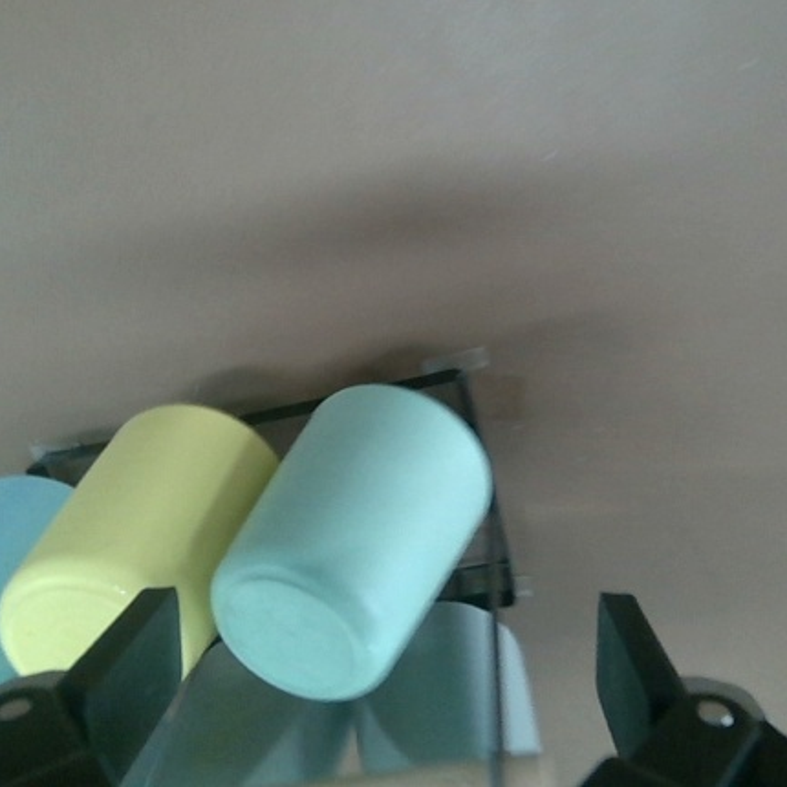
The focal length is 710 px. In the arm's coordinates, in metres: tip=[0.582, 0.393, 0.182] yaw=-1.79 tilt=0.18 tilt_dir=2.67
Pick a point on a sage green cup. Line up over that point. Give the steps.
Sage green cup: pixel (355, 542)
Going straight down, the gripper lands at: (414, 484)
Error right in the picture ≈ -0.016 m
Error up in the picture ≈ -0.007 m
Picture right, in the arm's axes = (cos(yaw), sin(yaw)) = (cos(-1.79), sin(-1.79)) = (-0.217, -0.976)
Picture up, in the arm's axes = (-sin(yaw), cos(yaw)) = (0.976, -0.217)
Move = error right × picture right + error up × picture up = -0.016 × (-0.217, -0.976) + (-0.007) × (0.976, -0.217) = (-0.003, 0.017) m
Target = tip + move = (0.582, 0.393) + (-0.003, 0.017) = (0.579, 0.410) m
Length of the move = √((-0.003)² + 0.017²) = 0.017 m
Lined up already (within 0.02 m)? 0.017 < 0.02, so yes
